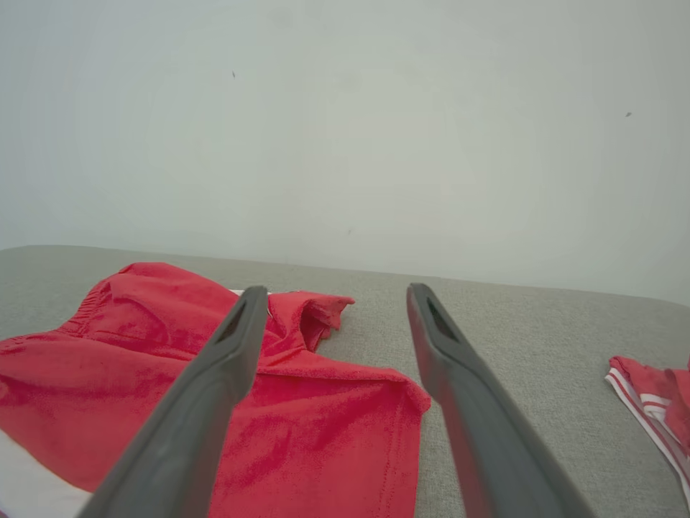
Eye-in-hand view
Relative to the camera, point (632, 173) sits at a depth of 50 centimeters.
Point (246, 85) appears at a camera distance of 57 centimeters.
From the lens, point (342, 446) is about 21 centimeters away.
